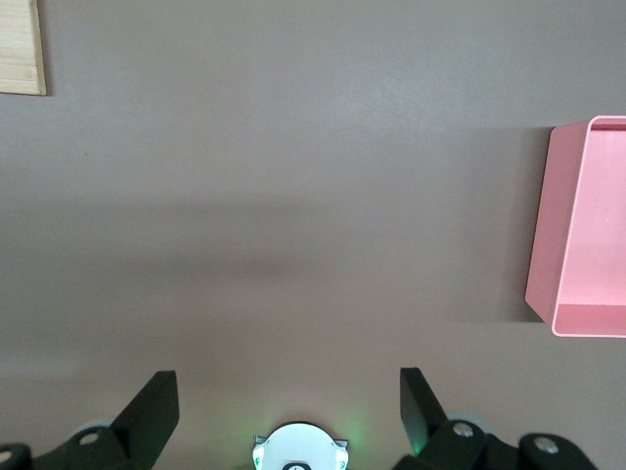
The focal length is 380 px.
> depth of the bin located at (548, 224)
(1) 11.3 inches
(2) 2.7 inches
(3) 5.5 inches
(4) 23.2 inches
4
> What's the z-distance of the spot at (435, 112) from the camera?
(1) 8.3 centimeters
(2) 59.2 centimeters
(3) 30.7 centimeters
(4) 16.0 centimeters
2
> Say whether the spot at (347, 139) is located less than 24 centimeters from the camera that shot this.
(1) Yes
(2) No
2
